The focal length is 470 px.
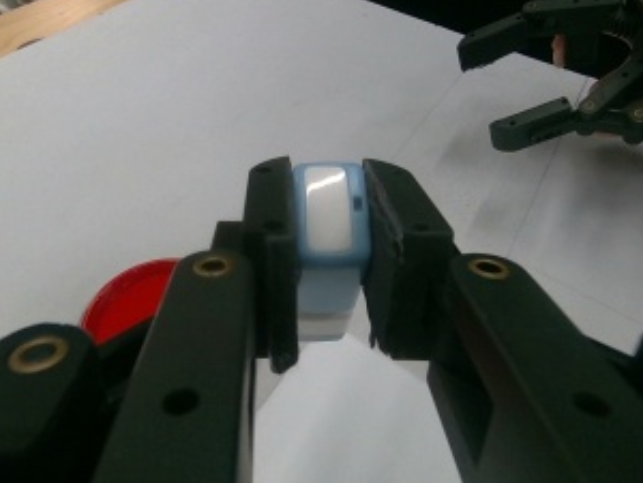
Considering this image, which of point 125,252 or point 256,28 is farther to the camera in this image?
point 256,28

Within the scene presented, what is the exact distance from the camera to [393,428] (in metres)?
0.21

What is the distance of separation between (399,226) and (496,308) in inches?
0.95

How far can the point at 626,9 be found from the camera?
26.5cm

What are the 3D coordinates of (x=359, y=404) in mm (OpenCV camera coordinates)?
(16, 73, 210)

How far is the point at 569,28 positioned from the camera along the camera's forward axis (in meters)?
0.28

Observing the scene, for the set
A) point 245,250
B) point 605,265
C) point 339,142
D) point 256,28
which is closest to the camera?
point 245,250

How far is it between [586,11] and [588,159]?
0.371ft

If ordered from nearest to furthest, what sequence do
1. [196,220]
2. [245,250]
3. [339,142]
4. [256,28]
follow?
[245,250] < [196,220] < [339,142] < [256,28]

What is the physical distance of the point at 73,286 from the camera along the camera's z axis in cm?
22.7

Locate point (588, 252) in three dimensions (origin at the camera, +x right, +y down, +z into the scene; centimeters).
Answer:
(16.0, 0.7, 28.9)

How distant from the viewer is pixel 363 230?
0.339 ft

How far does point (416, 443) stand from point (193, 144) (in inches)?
8.71

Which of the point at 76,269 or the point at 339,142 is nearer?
the point at 76,269

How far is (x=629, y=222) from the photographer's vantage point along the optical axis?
0.31 m

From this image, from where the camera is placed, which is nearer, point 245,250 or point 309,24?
point 245,250

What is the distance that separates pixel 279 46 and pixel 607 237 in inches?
11.31

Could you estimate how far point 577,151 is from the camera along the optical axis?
35.3cm

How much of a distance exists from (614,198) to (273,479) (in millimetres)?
286

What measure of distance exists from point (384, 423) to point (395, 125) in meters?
0.22

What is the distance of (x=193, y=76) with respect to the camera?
1.159 feet

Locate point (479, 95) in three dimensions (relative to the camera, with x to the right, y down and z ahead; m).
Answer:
(0.127, -0.119, 0.386)

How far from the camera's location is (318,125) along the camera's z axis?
334 mm
